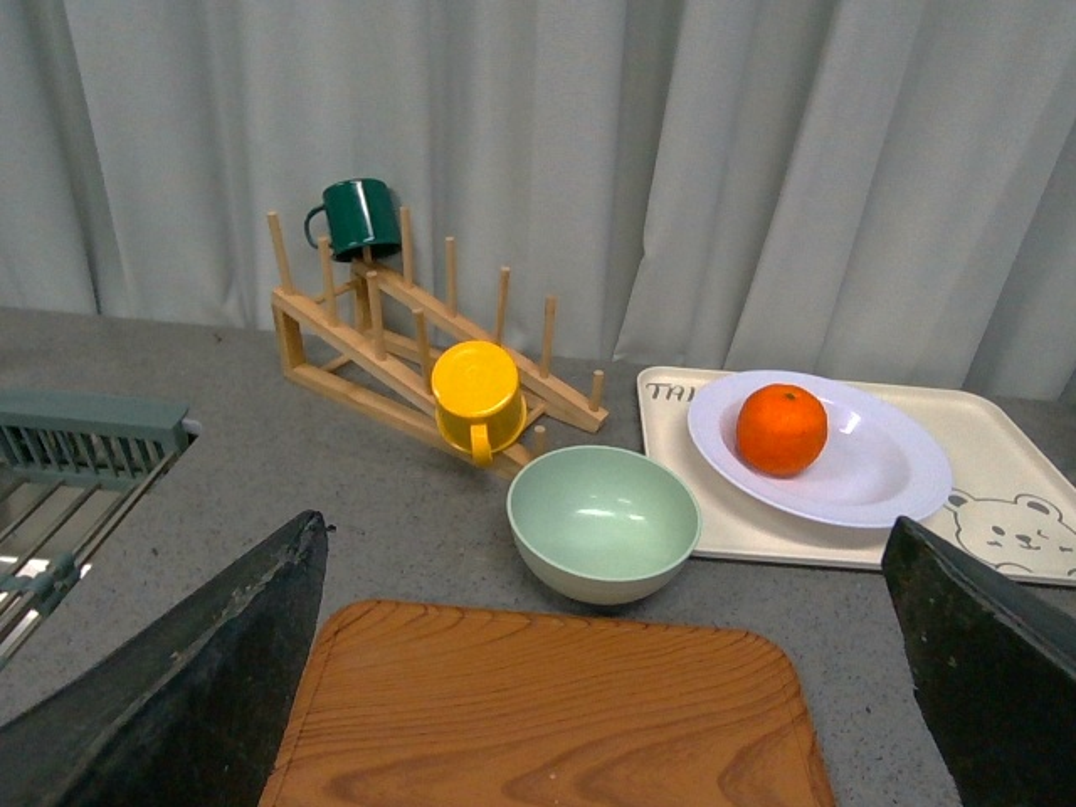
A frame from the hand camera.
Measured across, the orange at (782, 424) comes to 7 centimeters.
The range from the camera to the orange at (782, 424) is 56 centimeters.
